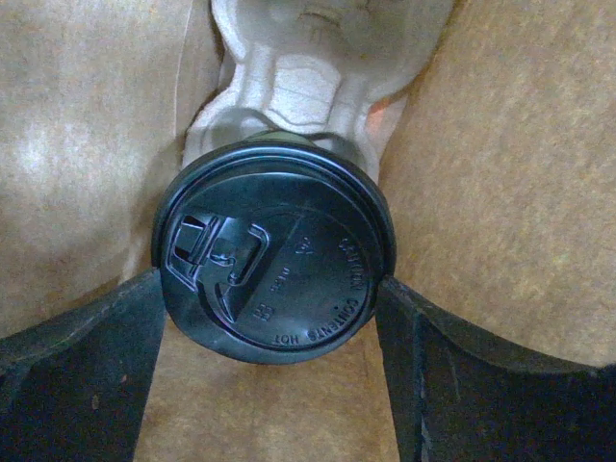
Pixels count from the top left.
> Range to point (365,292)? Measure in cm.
About 14.5 cm.
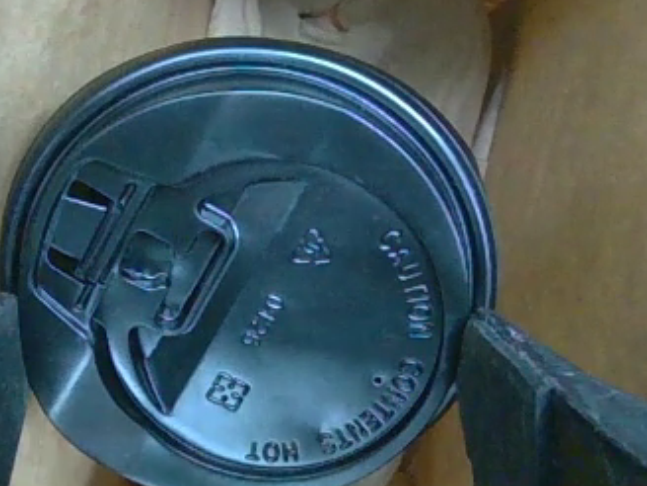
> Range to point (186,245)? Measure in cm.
About 13.8 cm.
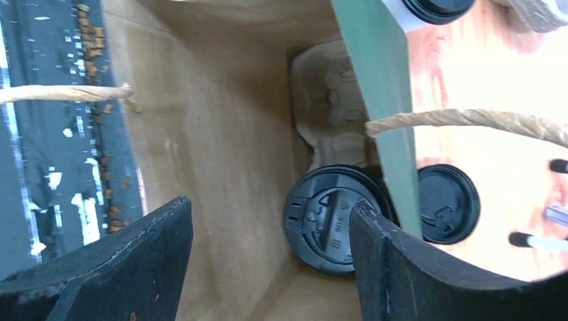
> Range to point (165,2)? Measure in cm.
About 18.7 cm.
